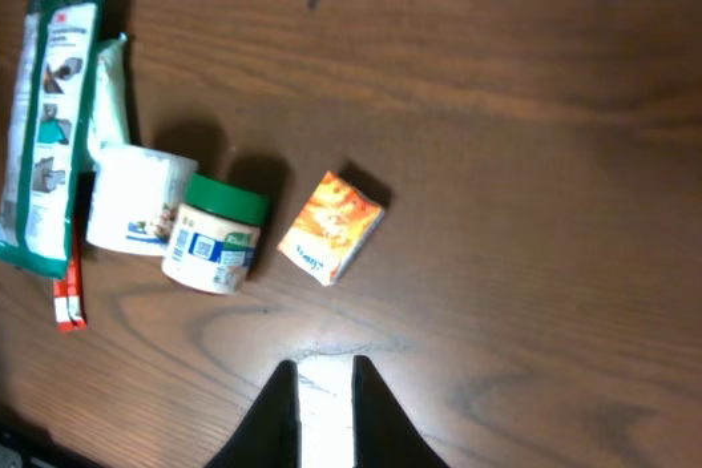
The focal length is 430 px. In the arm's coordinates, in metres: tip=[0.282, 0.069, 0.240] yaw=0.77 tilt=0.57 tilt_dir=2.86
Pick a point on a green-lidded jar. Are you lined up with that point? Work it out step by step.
Green-lidded jar: at (221, 214)
Going straight down, the gripper lands at: (416, 301)
Error right in the image ≈ -0.135 m
Error up in the image ≈ 0.064 m
Image right, in the arm's axes = (cos(yaw), sin(yaw)) = (cos(0.77), sin(0.77)) = (0.718, 0.696)
Image up, in the arm's axes = (-sin(yaw), cos(yaw)) = (-0.696, 0.718)
Move = error right × image right + error up × image up = -0.135 × (0.718, 0.696) + 0.064 × (-0.696, 0.718) = (-0.141, -0.048) m
New position = tip + move = (0.282, 0.069) + (-0.141, -0.048) = (0.141, 0.021) m
Distance to move = √((-0.141)² + (-0.048)²) = 0.149 m
Lined up (within 0.02 m)? 0.149 ≥ 0.02, so no
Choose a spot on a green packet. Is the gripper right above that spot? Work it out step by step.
Green packet: at (56, 73)
Going straight down, the gripper lands at: (416, 301)
Error right in the image ≈ -0.330 m
Error up in the image ≈ 0.206 m
Image right, in the arm's axes = (cos(yaw), sin(yaw)) = (cos(0.77), sin(0.77)) = (0.718, 0.696)
Image up, in the arm's axes = (-sin(yaw), cos(yaw)) = (-0.696, 0.718)
Move = error right × image right + error up × image up = -0.330 × (0.718, 0.696) + 0.206 × (-0.696, 0.718) = (-0.380, -0.082) m
New position = tip + move = (0.282, 0.069) + (-0.380, -0.082) = (-0.098, -0.013) m
Distance to move = √((-0.380)² + (-0.082)²) = 0.389 m
Lined up (within 0.02 m)? 0.389 ≥ 0.02, so no
